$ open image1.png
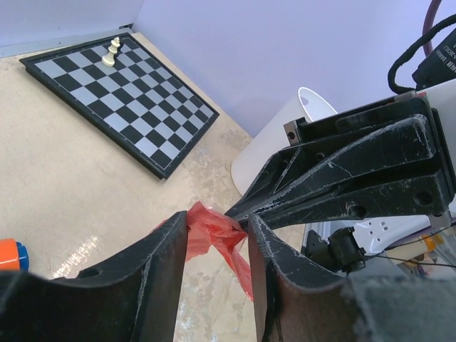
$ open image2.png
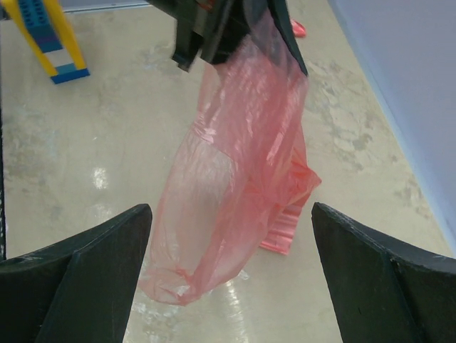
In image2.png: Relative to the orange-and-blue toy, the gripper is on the right.
